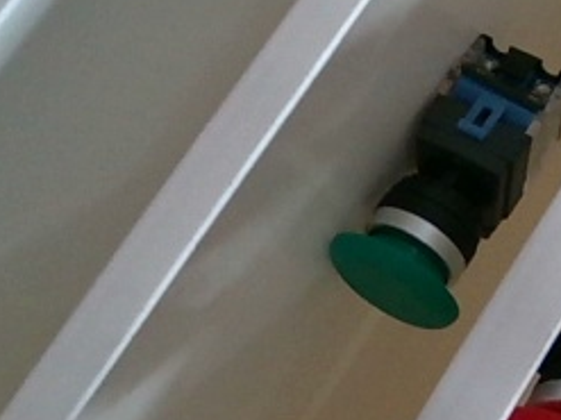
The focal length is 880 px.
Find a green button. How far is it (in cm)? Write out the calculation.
Position in the image: (389, 269)
Edges: (331, 241), (457, 304)
Size in the image = sqrt((457 - 331)^2 + (304 - 241)^2) = 141 px
True size: about 3.6 cm
Depth = focal length * true size / size in the image = 880 * 3.6 / 141 = 22.5 cm
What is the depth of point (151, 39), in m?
0.221
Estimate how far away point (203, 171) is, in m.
0.157
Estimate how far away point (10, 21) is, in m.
0.182
